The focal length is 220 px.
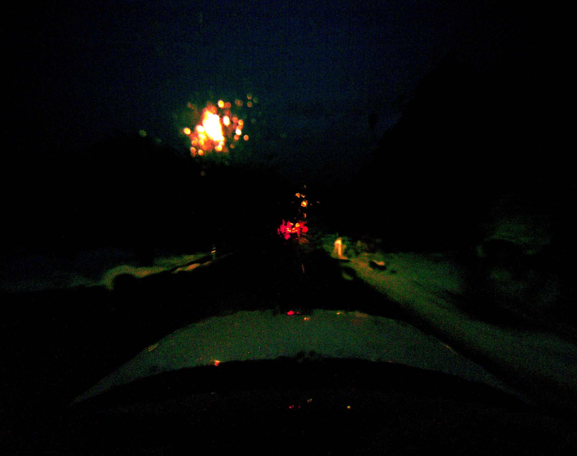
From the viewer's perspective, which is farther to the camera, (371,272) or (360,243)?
(360,243)

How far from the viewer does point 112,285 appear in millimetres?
7882

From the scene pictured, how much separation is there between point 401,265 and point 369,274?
176cm

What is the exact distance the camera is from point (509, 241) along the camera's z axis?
3497mm

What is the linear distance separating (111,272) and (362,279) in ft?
33.8

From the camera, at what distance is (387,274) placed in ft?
22.2

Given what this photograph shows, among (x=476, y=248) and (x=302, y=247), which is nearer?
(x=476, y=248)

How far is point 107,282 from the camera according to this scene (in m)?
7.91

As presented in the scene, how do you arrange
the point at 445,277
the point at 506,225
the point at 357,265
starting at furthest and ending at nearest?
the point at 357,265 → the point at 445,277 → the point at 506,225

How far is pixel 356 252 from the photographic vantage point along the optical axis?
13.7 meters

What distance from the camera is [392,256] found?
1064cm

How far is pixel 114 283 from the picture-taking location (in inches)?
312

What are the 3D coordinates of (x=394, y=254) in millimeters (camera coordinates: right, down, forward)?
(5029, 1369, 10668)

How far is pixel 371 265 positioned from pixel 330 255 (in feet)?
14.1

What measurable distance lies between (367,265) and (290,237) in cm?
2903

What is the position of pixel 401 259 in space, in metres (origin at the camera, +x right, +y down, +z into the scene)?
(4.60, 1.35, 9.17)

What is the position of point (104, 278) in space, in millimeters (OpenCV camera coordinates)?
(-7479, 2019, 8579)

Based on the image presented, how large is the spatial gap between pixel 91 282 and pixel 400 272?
1096 centimetres

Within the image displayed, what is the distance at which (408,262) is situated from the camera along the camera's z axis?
835cm

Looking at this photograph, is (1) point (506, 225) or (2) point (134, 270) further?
(2) point (134, 270)

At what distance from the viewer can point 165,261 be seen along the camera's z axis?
12.4 meters

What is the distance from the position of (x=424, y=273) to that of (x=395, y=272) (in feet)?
2.64

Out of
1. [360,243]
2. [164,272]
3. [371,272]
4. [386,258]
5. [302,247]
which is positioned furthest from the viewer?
[302,247]
